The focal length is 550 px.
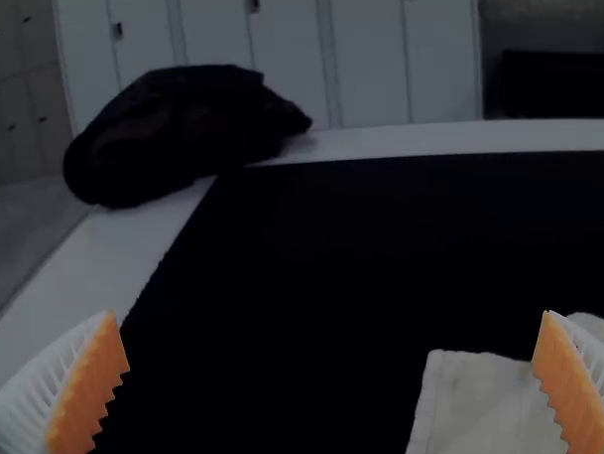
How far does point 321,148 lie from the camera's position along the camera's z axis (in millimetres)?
1003

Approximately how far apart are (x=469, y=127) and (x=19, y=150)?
3816 millimetres

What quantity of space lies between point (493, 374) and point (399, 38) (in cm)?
313.7

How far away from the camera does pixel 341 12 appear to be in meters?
3.15

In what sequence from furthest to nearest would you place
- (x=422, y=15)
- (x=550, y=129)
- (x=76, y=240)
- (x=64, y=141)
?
1. (x=64, y=141)
2. (x=422, y=15)
3. (x=550, y=129)
4. (x=76, y=240)

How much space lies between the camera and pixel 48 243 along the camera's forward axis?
8.866 feet

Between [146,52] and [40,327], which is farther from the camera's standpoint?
[146,52]

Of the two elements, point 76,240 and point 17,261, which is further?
point 17,261

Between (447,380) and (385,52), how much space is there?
3.14 m

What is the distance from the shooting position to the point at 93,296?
586 mm

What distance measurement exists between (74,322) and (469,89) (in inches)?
126.89

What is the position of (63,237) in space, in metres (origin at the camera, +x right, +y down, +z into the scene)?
(-1.320, 0.054, 2.738)

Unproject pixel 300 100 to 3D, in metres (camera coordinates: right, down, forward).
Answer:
(-0.018, -0.808, 3.440)

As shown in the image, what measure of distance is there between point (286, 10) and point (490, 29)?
57.37 inches

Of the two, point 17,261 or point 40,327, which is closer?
point 40,327

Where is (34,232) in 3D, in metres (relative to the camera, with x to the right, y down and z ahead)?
(-1.610, 0.027, 2.879)

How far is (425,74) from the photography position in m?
3.29

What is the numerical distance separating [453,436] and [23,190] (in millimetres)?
4144

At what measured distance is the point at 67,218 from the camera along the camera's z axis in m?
3.02

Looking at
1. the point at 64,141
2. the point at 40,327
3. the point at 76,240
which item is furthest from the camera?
the point at 64,141

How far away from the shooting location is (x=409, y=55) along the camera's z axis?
3242 mm

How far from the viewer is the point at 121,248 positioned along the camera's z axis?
696mm

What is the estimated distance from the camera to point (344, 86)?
3379 mm
